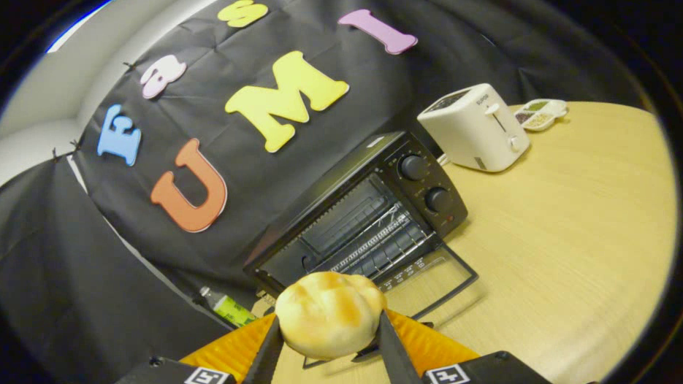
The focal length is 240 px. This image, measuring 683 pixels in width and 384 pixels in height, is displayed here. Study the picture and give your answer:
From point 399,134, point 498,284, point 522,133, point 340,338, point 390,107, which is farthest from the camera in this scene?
point 390,107

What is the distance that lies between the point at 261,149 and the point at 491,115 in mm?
645

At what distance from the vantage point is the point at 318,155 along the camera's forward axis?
719 millimetres

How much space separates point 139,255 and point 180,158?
0.51 metres

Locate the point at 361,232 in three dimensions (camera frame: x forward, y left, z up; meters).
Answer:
(0.498, -0.042, -0.097)

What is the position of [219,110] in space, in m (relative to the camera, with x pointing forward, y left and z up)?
(0.743, 0.429, 0.357)

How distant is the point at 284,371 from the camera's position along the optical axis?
290 millimetres

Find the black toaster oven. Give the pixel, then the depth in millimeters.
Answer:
(368, 205), 556 millimeters

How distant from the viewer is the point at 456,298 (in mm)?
241

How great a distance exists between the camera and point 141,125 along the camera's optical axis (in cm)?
74.0

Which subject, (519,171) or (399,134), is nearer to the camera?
(399,134)

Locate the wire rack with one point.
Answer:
[379, 242]

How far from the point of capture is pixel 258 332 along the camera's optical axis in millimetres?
100

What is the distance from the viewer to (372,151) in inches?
12.94

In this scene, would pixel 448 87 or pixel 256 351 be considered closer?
pixel 256 351

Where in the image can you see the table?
(587, 245)

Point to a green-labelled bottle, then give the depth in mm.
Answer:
(226, 306), 470 mm

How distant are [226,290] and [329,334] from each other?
2.812ft

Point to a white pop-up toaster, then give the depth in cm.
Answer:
[478,128], 34.0 cm

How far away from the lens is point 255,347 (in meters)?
0.08

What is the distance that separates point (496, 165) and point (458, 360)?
1.304 feet

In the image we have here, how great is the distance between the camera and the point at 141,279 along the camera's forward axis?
62.4cm
